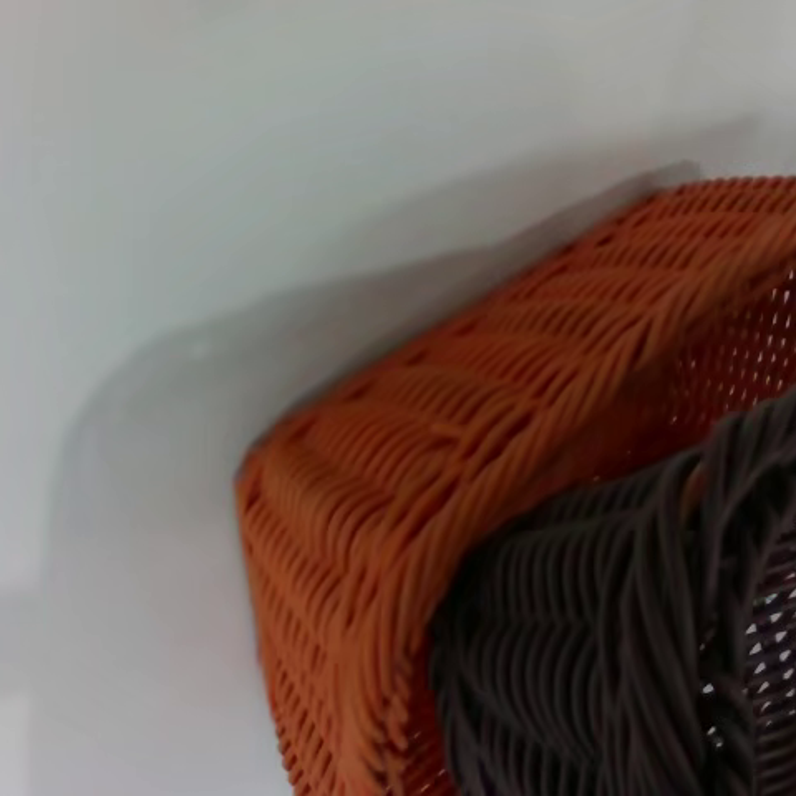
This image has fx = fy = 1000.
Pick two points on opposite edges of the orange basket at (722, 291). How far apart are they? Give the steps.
Actual size: about 23.3 cm
Opposite edges: (271, 705), (782, 177)
Apparent size = sqrt((782 - 271)^2 + (705 - 177)^2) = 735 px
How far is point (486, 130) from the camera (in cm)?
29.6
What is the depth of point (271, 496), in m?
0.26
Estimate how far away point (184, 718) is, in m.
0.31
